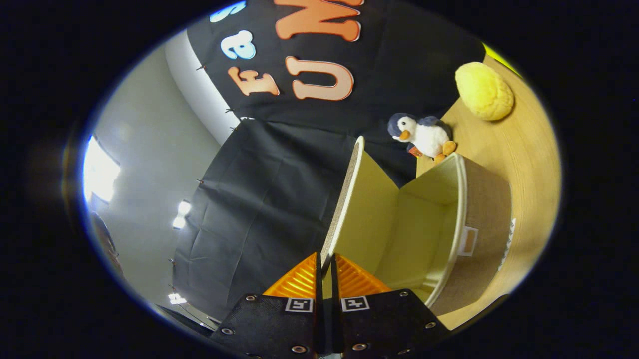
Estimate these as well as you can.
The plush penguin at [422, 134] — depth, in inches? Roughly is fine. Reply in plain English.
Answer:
17 inches, roughly.
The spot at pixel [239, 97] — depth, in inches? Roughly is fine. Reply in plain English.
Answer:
38 inches, roughly.
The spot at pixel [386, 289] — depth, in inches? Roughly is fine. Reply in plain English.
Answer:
3 inches, roughly.
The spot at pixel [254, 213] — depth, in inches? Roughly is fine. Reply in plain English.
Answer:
42 inches, roughly.
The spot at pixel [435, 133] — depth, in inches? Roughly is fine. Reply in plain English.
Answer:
16 inches, roughly.
